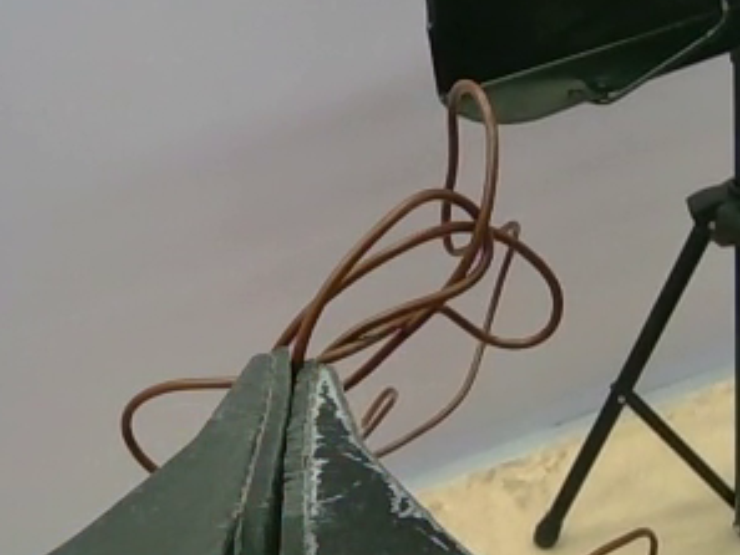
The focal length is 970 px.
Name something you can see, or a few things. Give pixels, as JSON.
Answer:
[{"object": "brown wire", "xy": [429, 265]}]

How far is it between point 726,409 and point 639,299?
0.120 meters

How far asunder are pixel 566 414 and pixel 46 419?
451mm

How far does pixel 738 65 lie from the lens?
53.9 cm

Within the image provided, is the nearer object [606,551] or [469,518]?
[606,551]

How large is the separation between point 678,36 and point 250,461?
40.7cm

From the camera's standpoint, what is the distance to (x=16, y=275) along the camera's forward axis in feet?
2.289

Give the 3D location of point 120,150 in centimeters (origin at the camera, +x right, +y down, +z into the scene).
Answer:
(-17.6, -9.0, 67.7)

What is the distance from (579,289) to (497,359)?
0.306ft

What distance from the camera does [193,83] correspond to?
0.669 meters

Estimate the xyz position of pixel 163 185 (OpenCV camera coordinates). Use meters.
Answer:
(-0.150, -0.067, 0.698)

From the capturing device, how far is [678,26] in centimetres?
45.6

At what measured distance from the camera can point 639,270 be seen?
85.6cm

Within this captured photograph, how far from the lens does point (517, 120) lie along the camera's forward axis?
0.418m

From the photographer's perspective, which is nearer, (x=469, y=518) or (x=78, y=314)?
(x=78, y=314)

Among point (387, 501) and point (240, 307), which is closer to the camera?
point (387, 501)

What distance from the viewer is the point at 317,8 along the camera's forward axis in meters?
0.669

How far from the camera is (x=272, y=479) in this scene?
0.097 meters
